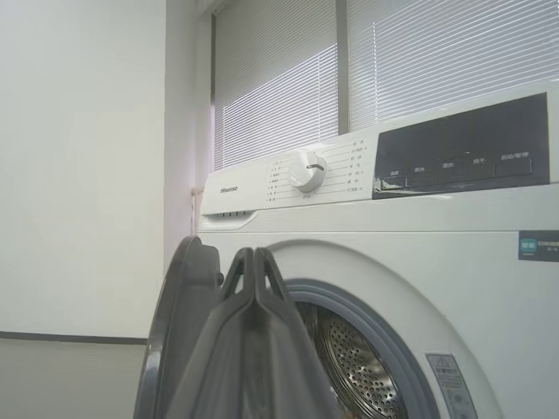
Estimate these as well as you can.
1. What's the range from the camera to the spot at pixel [305, 278] (cm)? Format: JSON
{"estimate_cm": 42.1}
2. What's the range from the camera to the spot at pixel [406, 398] (cm)? Format: JSON
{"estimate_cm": 32.0}
3. What's the range from the camera to the spot at pixel [377, 244] (cm)? Format: JSON
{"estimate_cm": 34.0}
4. What's the range from the camera to the spot at pixel [234, 202] (cm)? Format: JSON
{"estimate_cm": 59.1}
5. What's the range from the camera to the spot at pixel [542, 323] (cm)? Format: JSON
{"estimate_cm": 24.2}
6. What's the range from the camera to the spot at pixel [483, 231] (cm)? Format: JSON
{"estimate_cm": 28.4}
